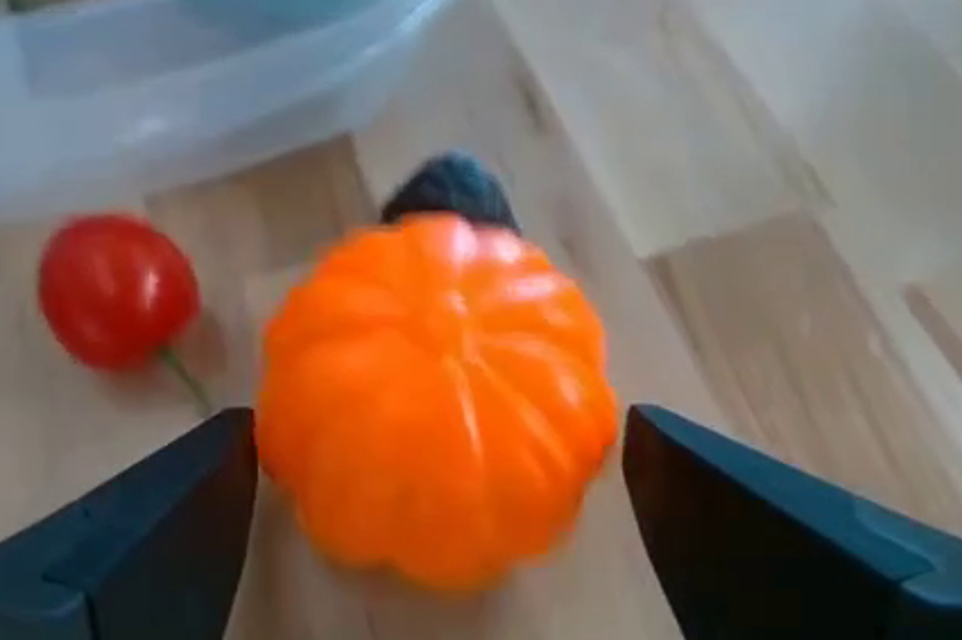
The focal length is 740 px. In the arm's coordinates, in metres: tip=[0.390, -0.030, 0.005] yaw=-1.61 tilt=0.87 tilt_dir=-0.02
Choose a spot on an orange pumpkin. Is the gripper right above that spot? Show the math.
Orange pumpkin: at (435, 401)
Going straight down, the gripper lands at: (450, 435)
Error right in the image ~ -0.003 m
Error up in the image ~ -0.003 m
Image right, in the arm's axes = (cos(yaw), sin(yaw)) = (cos(-1.61), sin(-1.61)) = (-0.039, -0.999)
Image up, in the arm's axes = (-sin(yaw), cos(yaw)) = (0.999, -0.039)
Move = error right * image right + error up * image up = -0.003 * (-0.039, -0.999) + (-0.003) * (0.999, -0.039) = (-0.003, 0.003) m
Target = tip + move = (0.390, -0.030) + (-0.003, 0.003) = (0.387, -0.027) m
Length of the move = sqrt((-0.003)**2 + 0.003**2) = 0.004 m
Lined up (within 0.02 m)? 0.004 < 0.02, so yes
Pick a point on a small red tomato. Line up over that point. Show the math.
Small red tomato: at (121, 288)
Going straight down, the gripper lands at: (450, 435)
Error right in the image ~ -0.052 m
Error up in the image ~ 0.024 m
Image right, in the arm's axes = (cos(yaw), sin(yaw)) = (cos(-1.61), sin(-1.61)) = (-0.039, -0.999)
Image up, in the arm's axes = (-sin(yaw), cos(yaw)) = (0.999, -0.039)
Move = error right * image right + error up * image up = -0.052 * (-0.039, -0.999) + 0.024 * (0.999, -0.039) = (0.026, 0.051) m
Target = tip + move = (0.390, -0.030) + (0.026, 0.051) = (0.416, 0.021) m
Length of the move = sqrt(0.026**2 + 0.051**2) = 0.057 m
Lined up before moving (within 0.02 m)? 0.057 >= 0.02, so no
